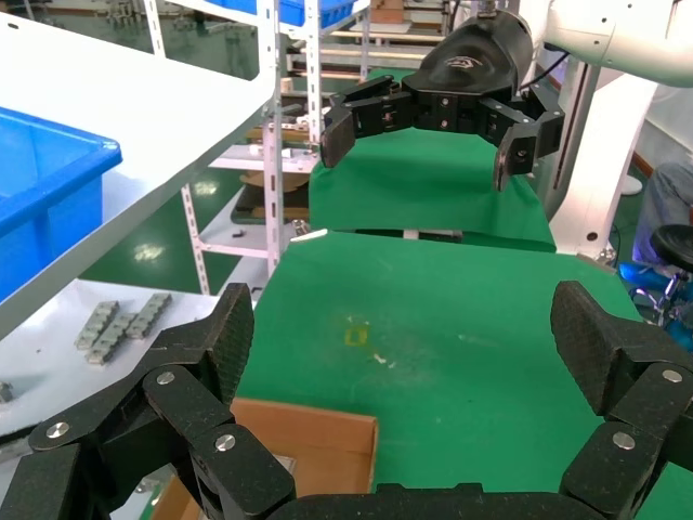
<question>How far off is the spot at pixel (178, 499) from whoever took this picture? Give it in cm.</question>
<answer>43.6 centimetres.</answer>
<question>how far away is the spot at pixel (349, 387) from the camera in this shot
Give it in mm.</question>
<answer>568 millimetres.</answer>
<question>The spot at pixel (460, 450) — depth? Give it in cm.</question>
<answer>50.1 centimetres.</answer>
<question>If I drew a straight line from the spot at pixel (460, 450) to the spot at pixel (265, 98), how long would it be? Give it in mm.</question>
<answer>512 millimetres.</answer>
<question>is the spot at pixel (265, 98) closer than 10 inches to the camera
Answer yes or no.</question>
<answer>No.</answer>
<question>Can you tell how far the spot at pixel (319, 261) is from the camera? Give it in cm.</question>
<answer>78.3 centimetres.</answer>
